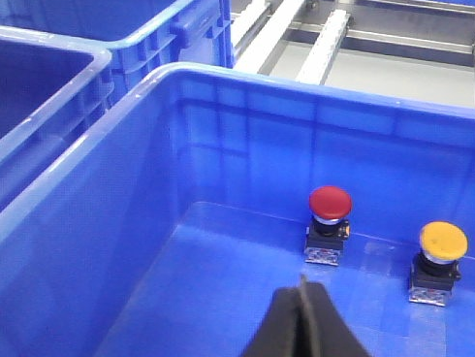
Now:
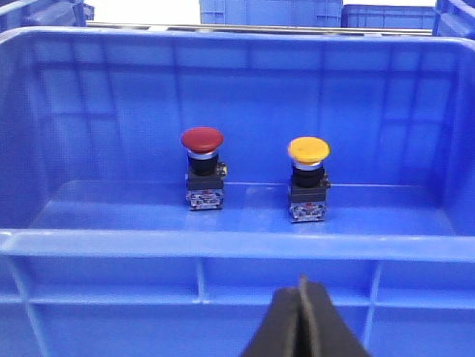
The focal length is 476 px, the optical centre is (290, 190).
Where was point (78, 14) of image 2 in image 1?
[223, 4]
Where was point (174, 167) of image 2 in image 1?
[297, 207]
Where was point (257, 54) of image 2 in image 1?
[406, 123]
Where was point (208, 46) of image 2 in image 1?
[354, 108]
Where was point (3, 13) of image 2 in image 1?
[154, 29]
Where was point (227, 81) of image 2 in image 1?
[367, 143]
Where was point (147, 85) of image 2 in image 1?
[284, 134]
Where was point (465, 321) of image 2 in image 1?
out of view
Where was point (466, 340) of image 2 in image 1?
out of view
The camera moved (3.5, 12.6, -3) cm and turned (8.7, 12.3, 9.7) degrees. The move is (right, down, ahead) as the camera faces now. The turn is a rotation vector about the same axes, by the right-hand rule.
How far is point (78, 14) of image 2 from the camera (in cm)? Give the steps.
Same point in image 1: (223, 4)
Lens distortion: small
Corrected for the turn = (223, 4) rotated by (-8.7, -12.3, -9.7) degrees = (94, 97)
Disparity in y = 97 − 14 = 83 px
Pixels from centre = 97 − 190 = -93 px
Depth = (focal length × move down − pixels from centre × move ahead) ÷ disparity = (476 × 12.6 − (-93) × (-3)) ÷ 83 = (5997.6 − 279) ÷ 83 = 5718.6 ÷ 83 = 68.9 cm
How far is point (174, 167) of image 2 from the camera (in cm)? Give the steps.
Same point in image 1: (297, 207)
Lens distortion: small
Corrected for the turn = (297, 207) rotated by (-8.7, -12.3, -9.7) degrees = (202, 289)
Disparity in y = 289 − 167 = 122 px
Pixels from centre = 289 − 190 = 99 px
Depth = (focal length × move down − pixels from centre × move ahead) ÷ disparity = (476 × 12.6 − 99 × (-3)) ÷ 122 = (5997.6 − (-297)) ÷ 122 = 6294.6 ÷ 122 = 51.6 cm
